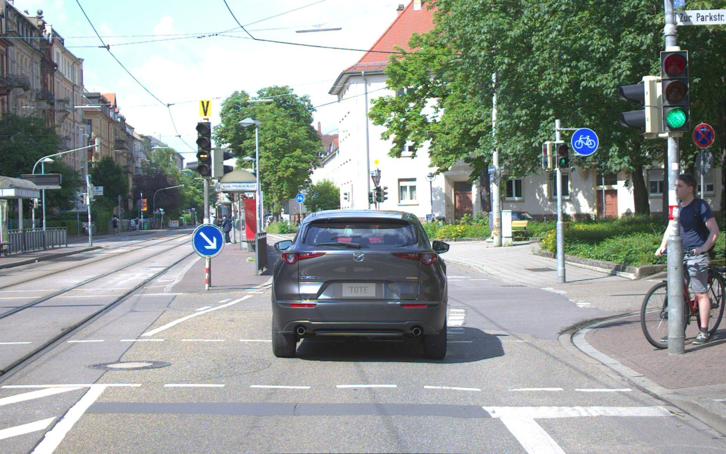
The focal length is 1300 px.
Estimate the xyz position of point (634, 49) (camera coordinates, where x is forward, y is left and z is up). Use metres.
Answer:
(30.87, -6.53, 4.09)

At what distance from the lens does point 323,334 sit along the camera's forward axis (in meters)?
12.4

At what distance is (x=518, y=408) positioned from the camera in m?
10.1

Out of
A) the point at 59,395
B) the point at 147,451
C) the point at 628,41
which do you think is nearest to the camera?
the point at 147,451

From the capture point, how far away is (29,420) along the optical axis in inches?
366

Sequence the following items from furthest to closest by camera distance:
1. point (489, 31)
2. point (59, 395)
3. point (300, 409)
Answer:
point (489, 31) → point (59, 395) → point (300, 409)

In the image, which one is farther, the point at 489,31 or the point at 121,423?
the point at 489,31

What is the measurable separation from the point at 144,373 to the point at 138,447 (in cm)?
380

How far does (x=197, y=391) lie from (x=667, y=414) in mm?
3810

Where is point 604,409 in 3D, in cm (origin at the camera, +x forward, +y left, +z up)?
(1002, -188, -144)

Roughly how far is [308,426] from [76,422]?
1639mm

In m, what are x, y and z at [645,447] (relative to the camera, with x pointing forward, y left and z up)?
(8.50, -1.87, -1.47)

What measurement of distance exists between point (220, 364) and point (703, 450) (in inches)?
214

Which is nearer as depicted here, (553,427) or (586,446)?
(586,446)

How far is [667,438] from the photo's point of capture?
8.75 metres

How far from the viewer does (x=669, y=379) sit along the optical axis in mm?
11674

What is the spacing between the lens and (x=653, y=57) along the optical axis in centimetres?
3037

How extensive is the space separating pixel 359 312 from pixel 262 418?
3012 millimetres

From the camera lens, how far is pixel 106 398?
10.3 metres

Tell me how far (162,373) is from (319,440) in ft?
12.1

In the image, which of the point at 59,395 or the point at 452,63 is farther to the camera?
the point at 452,63

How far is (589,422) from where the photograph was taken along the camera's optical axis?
944cm

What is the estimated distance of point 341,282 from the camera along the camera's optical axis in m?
12.4
